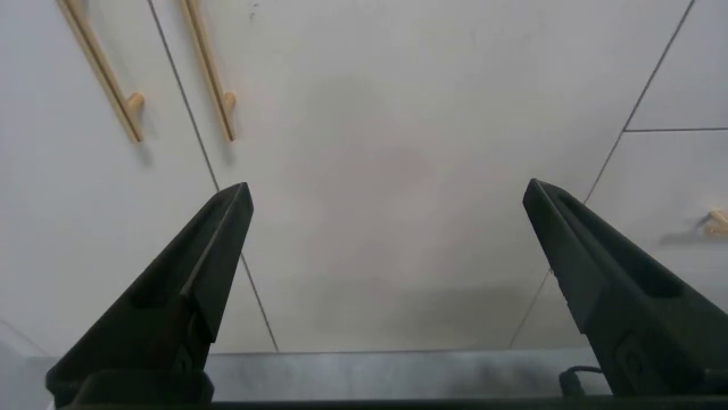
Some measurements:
The z-distance from the camera to the surface at [447, 392] is 71.1 cm.
The z-distance from the camera to the surface at [317, 309] is 54.3 cm.
The z-distance from the camera to the surface at [554, 177] is 36.6 cm.
